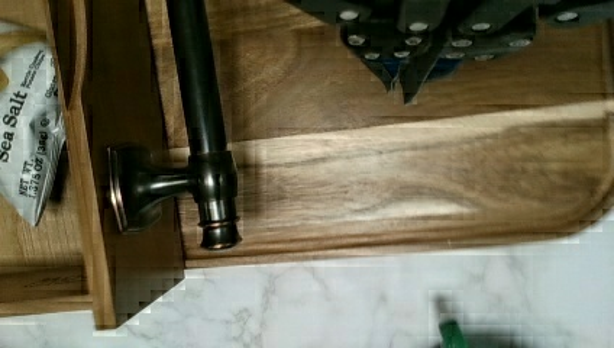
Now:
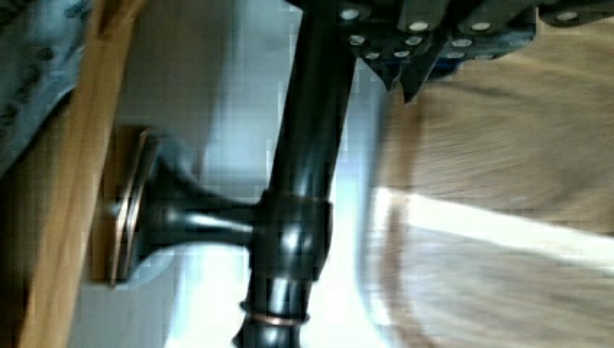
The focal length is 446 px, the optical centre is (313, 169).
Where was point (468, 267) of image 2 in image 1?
hidden
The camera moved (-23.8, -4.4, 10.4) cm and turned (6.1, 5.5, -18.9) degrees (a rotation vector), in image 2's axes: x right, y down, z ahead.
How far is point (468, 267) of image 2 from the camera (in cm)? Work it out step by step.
Same point in image 1: hidden, so can't triangulate
Depth by eye: about 21.7 cm
